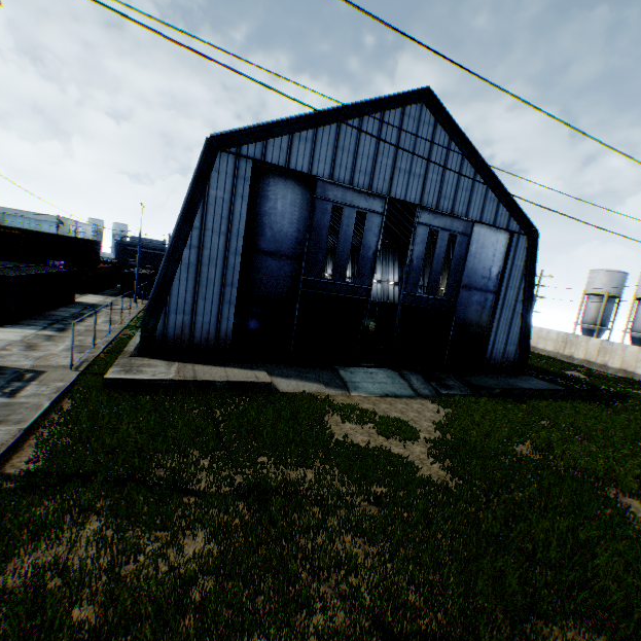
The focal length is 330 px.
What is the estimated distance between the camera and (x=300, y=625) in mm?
5607

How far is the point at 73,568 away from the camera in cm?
560

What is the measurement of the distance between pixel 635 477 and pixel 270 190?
66.2 ft

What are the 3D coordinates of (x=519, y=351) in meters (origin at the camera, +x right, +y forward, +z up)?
(15.81, 26.30, -2.43)

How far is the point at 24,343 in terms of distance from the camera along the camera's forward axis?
1708cm

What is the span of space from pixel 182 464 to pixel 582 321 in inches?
2175

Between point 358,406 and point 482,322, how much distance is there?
14.2m

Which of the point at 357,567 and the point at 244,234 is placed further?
the point at 244,234

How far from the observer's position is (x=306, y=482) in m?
9.38

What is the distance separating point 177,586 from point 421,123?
76.4 ft

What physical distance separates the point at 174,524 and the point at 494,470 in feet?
34.6

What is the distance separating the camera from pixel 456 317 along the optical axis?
76.9ft

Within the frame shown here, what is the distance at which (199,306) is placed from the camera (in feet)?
56.1

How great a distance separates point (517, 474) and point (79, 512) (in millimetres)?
12928

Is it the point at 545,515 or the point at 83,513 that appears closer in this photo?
the point at 83,513

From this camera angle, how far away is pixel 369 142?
1888 centimetres

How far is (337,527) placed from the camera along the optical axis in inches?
314

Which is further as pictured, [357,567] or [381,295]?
[381,295]

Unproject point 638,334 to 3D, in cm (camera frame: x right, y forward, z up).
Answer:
(3854, 4013, -171)

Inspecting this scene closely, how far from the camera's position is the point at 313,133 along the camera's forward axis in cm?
1766

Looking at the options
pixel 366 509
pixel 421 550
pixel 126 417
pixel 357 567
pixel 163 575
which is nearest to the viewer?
pixel 163 575

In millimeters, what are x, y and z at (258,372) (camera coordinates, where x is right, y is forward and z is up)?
(-3137, 16638, -2640)

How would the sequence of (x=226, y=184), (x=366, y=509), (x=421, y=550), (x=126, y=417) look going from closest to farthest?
1. (x=421, y=550)
2. (x=366, y=509)
3. (x=126, y=417)
4. (x=226, y=184)
